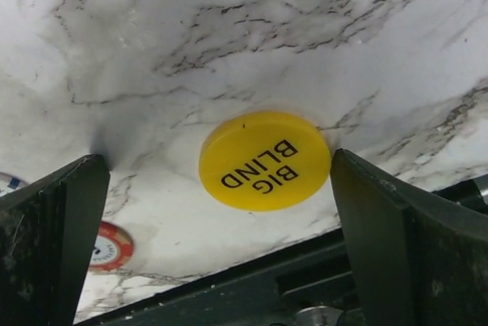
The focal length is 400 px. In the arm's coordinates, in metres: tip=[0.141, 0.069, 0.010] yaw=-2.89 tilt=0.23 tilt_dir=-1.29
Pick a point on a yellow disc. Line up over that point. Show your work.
Yellow disc: pixel (265, 161)
Where the gripper would land: (216, 160)
Error right in the picture ≈ 0.018 m
Error up in the picture ≈ 0.001 m
Picture right, in the arm's axes = (cos(yaw), sin(yaw)) = (cos(-2.89), sin(-2.89)) = (-0.969, -0.249)
Picture up, in the arm's axes = (-sin(yaw), cos(yaw)) = (0.249, -0.969)
Move = error right · picture right + error up · picture up = 0.018 · (-0.969, -0.249) + 0.001 · (0.249, -0.969) = (-0.017, -0.005) m
Target = tip + move = (0.141, 0.069) + (-0.017, -0.005) = (0.124, 0.064) m
Distance to move = √((-0.017)² + (-0.005)²) = 0.018 m
Lined up already (within 0.02 m)? 0.018 < 0.02, so yes
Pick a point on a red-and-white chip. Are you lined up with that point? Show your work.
Red-and-white chip: pixel (113, 246)
Where the gripper would land: (216, 160)
Error right in the picture ≈ -0.051 m
Error up in the picture ≈ -0.055 m
Picture right, in the arm's axes = (cos(yaw), sin(yaw)) = (cos(-2.89), sin(-2.89)) = (-0.969, -0.249)
Picture up, in the arm's axes = (-sin(yaw), cos(yaw)) = (0.249, -0.969)
Move = error right · picture right + error up · picture up = -0.051 · (-0.969, -0.249) + (-0.055) · (0.249, -0.969) = (0.036, 0.066) m
Target = tip + move = (0.141, 0.069) + (0.036, 0.066) = (0.177, 0.135) m
Distance to move = √(0.036² + 0.066²) = 0.075 m
Lined up (within 0.02 m)? 0.075 ≥ 0.02, so no
